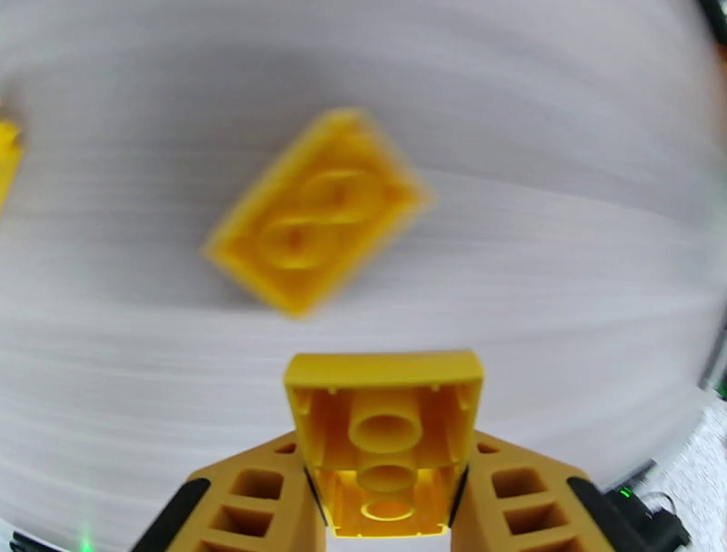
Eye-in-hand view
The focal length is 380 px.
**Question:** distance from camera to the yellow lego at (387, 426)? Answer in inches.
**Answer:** 2.5 inches

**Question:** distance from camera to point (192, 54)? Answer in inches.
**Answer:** 3.3 inches

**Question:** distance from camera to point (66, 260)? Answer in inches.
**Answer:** 3.6 inches

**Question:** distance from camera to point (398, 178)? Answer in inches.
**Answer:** 3.7 inches

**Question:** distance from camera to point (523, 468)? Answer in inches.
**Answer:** 2.6 inches

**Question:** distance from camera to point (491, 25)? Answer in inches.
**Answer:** 4.1 inches

